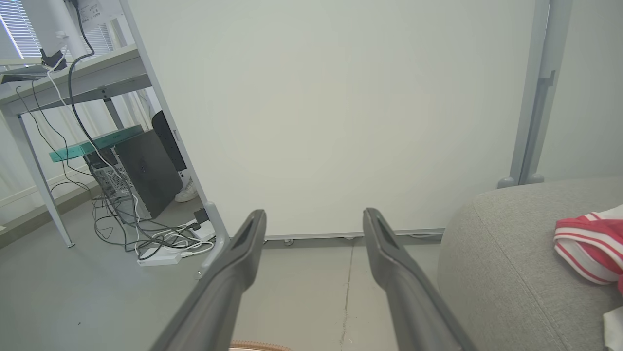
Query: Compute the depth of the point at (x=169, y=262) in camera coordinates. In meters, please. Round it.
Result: Roughly 0.95 m.
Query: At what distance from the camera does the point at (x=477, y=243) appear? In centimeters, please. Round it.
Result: Around 34 cm.
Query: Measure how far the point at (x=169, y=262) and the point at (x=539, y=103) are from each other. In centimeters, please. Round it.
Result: It's about 128 cm.
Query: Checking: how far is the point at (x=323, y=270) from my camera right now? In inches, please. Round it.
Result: 30 in from the camera.
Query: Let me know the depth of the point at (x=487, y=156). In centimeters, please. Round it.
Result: 63 cm or so.
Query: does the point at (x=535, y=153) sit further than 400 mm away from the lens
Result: yes
